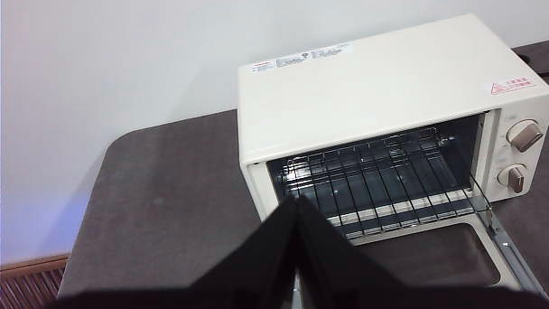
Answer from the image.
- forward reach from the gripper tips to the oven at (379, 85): 15.6 in
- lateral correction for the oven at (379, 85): right
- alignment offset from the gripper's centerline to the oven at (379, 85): right: 4.1 in, then down: 2.4 in
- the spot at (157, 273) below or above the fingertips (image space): below
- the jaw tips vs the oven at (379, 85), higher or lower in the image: lower
